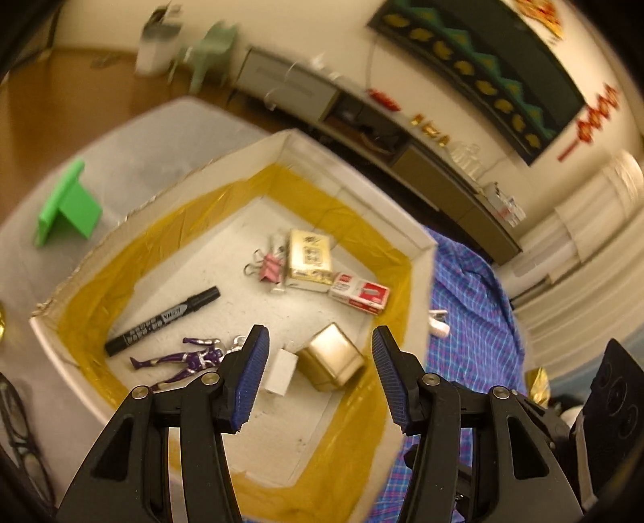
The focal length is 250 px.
How far does the surface at (302,211) lie from the point of view of this shot in mm? Answer in JSON. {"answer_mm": 329}
Is distance camera to the surface at (469,397) smaller than 50 mm? Answer in JSON. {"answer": false}
What's the range from the camera to the surface at (144,302) in mm? Answer in JSON. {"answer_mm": 202}
Next: the surface at (242,277) or the surface at (112,283), which is closer to the camera? Answer in JSON. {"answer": "surface at (112,283)"}
